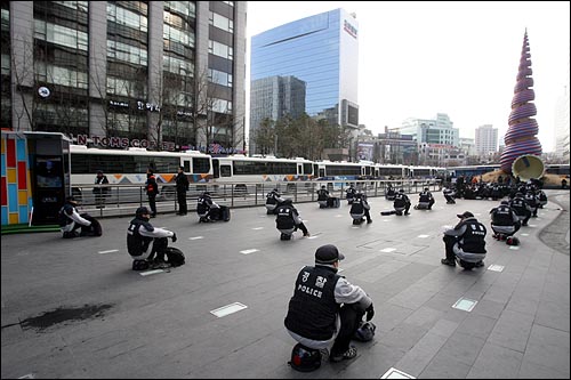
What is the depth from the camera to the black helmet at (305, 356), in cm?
285.2
